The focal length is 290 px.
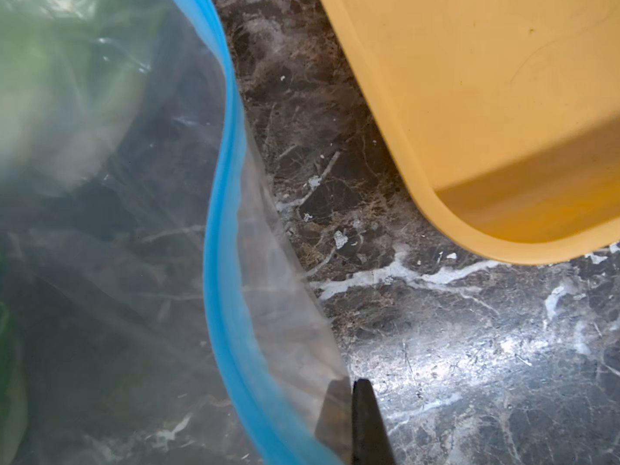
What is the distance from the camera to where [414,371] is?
175 millimetres

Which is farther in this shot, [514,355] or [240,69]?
[240,69]

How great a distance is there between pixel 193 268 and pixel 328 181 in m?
0.105

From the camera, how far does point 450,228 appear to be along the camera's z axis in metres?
0.106

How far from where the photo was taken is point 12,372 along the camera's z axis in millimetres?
225

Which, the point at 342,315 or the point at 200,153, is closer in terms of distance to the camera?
the point at 342,315

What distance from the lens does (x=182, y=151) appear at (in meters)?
0.211

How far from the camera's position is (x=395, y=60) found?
0.181 m

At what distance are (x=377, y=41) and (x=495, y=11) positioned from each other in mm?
77

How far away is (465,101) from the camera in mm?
172

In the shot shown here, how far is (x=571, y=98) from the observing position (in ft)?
0.524

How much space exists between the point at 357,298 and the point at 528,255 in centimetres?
10.3

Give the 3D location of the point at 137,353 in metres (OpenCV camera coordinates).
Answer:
(-0.112, 0.075, 0.210)

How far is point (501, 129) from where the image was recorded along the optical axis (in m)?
0.167

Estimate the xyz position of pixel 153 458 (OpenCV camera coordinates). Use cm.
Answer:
(-9.9, 13.7, 20.5)

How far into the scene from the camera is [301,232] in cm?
19.3

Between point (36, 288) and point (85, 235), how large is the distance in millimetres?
48

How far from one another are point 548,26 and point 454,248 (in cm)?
14.4

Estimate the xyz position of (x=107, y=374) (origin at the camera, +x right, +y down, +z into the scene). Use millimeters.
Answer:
(-131, 88, 213)

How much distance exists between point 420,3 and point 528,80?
0.272 feet
